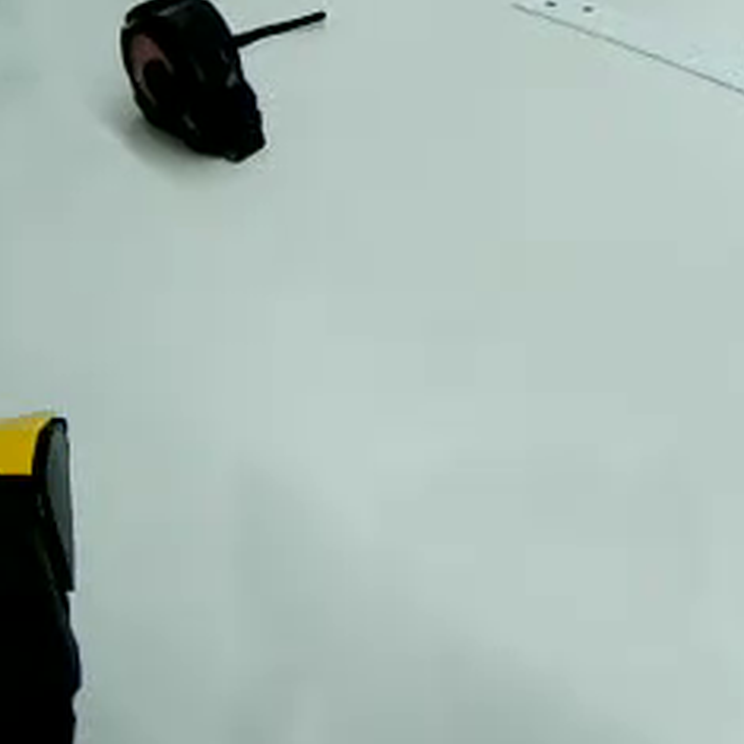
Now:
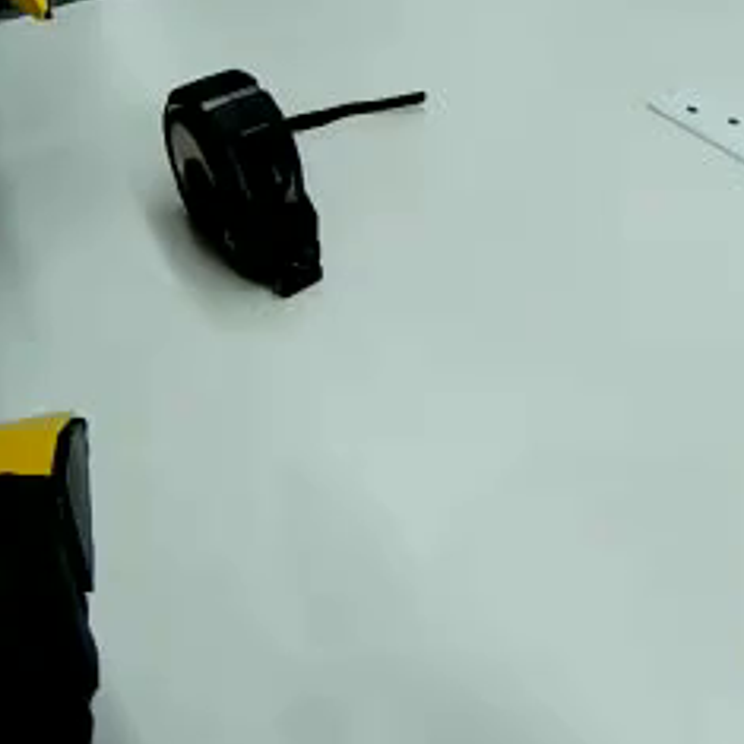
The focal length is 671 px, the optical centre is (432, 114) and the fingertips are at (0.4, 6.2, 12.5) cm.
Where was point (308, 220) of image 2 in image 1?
[250, 100]
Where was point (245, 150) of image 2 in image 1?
[196, 45]
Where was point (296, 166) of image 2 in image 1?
[236, 58]
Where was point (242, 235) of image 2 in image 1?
[198, 116]
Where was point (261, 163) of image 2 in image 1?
[210, 52]
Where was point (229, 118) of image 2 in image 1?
[183, 19]
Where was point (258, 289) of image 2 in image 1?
[214, 160]
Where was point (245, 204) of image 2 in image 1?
[200, 87]
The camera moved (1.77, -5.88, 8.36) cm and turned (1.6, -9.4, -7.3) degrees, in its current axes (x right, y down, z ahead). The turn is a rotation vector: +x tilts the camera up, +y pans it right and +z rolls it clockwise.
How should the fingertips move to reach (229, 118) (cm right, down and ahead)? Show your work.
In image 1: (183, 19)
Lens distortion: too large to triangulate
Estimated depth ≈ 29.2 cm
Right of the camera ≈ -9.2 cm
Down from the camera ≈ 0.2 cm
Offset = (right, down, depth) - fingertips = (-9.2, 0.2, 29.2) - (0.4, 6.2, 12.5) = (-9.6, -6.0, 16.7) cm
Between the fingers? no
